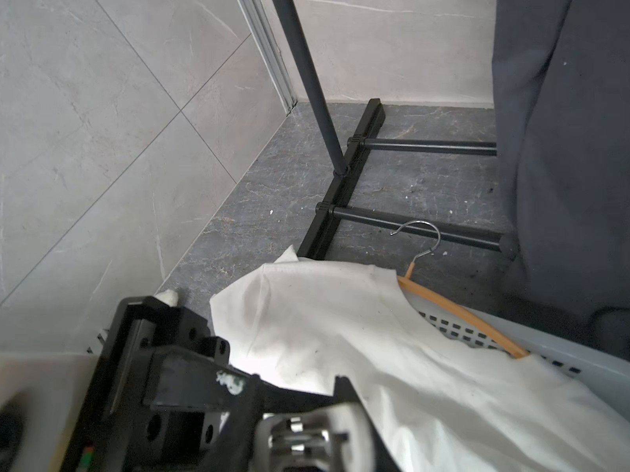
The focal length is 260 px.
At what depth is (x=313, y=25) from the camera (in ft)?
1.90

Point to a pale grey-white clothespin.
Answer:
(302,439)

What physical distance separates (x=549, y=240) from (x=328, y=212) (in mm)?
281

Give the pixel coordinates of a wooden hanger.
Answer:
(473,318)

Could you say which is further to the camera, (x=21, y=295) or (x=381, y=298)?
(x=21, y=295)

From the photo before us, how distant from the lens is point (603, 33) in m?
0.20

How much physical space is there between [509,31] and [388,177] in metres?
0.27

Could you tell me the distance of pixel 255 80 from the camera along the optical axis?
683 millimetres

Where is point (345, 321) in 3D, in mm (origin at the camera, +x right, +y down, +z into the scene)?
(31, 83, 276)

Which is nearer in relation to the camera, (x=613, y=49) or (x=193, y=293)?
(x=613, y=49)

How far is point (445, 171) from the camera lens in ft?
1.51

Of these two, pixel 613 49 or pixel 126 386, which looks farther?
pixel 613 49

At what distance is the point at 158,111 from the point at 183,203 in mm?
189

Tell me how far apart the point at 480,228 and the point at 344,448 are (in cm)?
40.4

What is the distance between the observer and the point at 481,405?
0.701 ft

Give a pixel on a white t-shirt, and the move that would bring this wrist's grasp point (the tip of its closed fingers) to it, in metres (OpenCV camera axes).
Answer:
(368, 327), offset (0.056, 0.034, 0.171)

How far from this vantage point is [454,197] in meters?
0.43

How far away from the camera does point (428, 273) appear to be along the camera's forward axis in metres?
0.39

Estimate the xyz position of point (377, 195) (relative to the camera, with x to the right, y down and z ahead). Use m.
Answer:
(0.111, -0.069, 0.484)

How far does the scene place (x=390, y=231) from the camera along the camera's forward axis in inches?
17.29
